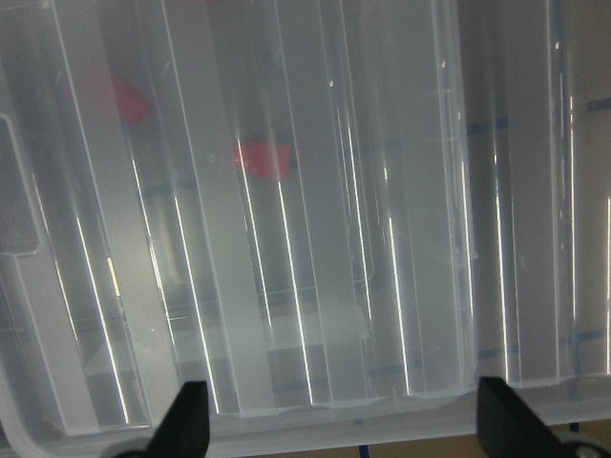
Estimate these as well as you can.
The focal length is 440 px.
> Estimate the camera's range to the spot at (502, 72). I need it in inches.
approx. 16.4 in
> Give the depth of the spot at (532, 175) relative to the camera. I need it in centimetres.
approx. 43.6 cm
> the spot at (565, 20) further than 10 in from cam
yep
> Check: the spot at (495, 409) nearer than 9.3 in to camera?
yep
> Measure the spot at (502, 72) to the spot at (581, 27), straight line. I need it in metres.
approx. 0.082 m
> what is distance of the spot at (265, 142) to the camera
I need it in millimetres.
approx. 353 mm
